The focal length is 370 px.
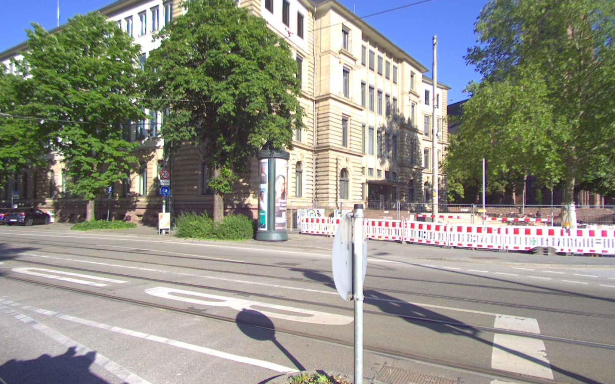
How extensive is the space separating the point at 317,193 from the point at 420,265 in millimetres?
22582

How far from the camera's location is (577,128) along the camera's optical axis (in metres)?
28.6

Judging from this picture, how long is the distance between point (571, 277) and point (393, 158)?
119 feet

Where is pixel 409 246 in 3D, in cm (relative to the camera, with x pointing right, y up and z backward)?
(477, -250, -1763)

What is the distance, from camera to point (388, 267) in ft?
33.8

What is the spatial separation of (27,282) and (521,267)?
491 inches

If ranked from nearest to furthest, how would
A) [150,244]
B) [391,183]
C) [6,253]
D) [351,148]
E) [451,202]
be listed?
[6,253] → [150,244] → [351,148] → [391,183] → [451,202]

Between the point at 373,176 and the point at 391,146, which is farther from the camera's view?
the point at 391,146

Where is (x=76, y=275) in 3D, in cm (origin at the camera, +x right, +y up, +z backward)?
(-515, -181, -807)

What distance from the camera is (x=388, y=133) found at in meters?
42.8

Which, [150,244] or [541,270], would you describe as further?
[150,244]

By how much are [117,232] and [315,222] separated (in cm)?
1348

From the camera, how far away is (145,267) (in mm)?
9355

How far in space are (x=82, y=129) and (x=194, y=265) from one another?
21.1 m

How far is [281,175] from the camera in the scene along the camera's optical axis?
18.3 metres

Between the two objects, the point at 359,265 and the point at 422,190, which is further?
the point at 422,190

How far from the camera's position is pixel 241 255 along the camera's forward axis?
500 inches

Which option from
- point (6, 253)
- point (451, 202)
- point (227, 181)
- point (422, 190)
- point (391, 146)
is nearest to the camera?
point (6, 253)

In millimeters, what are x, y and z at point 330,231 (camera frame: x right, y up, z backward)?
(1546, -2614, -25359)

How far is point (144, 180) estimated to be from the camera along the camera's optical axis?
1250 inches

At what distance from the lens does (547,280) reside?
28.1ft

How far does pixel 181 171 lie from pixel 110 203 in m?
6.01

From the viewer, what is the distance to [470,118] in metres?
26.6
